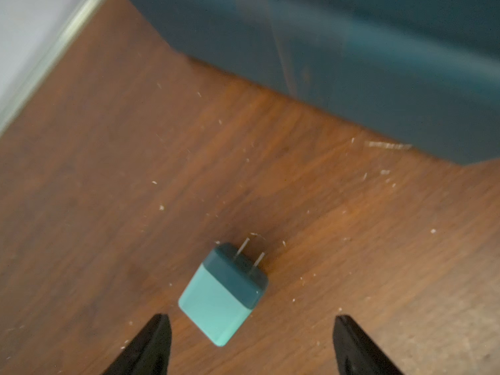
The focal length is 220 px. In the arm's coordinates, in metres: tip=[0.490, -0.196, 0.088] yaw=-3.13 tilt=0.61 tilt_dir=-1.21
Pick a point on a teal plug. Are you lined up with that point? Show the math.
Teal plug: pixel (227, 286)
Going straight down, the gripper lands at: (276, 274)
Offset right in the image ≈ -0.025 m
Offset up in the image ≈ -0.002 m
Image right, in the arm's axes = (cos(yaw), sin(yaw)) = (cos(-3.13), sin(-3.13)) = (-1.000, -0.012)
Image up, in the arm's axes = (-sin(yaw), cos(yaw)) = (0.012, -1.000)
Move = offset right × image right + offset up × image up = -0.025 × (-1.000, -0.012) + (-0.002) × (0.012, -1.000) = (0.025, 0.002) m
Target = tip + move = (0.490, -0.196) + (0.025, 0.002) = (0.515, -0.194) m
Distance to move = √(0.025² + 0.002²) = 0.025 m
Lined up (within 0.02 m)? 0.025 ≥ 0.02, so no
